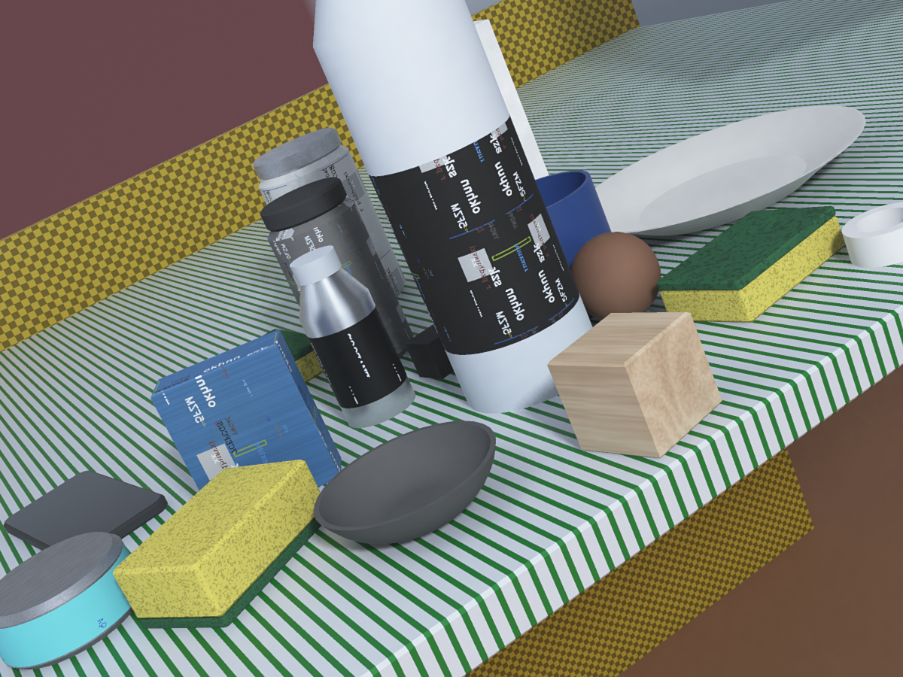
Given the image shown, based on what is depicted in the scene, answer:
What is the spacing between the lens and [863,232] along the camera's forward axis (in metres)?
0.711

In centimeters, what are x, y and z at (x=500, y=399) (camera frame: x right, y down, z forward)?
(2.9, 3.5, 72.5)

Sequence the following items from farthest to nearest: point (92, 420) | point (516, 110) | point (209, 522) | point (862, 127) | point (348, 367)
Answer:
point (92, 420) → point (516, 110) → point (862, 127) → point (348, 367) → point (209, 522)

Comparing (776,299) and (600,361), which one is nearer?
(600,361)

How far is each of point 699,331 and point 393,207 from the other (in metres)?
0.192

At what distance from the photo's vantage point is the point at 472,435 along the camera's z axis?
66.3cm

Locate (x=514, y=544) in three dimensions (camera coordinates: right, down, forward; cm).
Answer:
(2.9, 9.7, 58.2)

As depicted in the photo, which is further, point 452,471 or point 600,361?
point 452,471

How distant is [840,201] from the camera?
831 mm

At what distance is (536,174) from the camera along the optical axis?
3.253 ft

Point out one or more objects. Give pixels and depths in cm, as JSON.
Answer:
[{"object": "box", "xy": [245, 413], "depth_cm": 71.7}, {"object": "sponge", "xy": [752, 264], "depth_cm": 71.1}]

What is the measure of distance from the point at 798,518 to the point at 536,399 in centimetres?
154.3

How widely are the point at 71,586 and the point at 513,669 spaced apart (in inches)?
52.71

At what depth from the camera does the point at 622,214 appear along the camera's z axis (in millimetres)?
971

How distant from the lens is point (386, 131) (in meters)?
0.673

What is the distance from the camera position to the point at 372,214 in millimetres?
1022

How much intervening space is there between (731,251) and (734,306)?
0.050 metres

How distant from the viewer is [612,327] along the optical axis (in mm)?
633
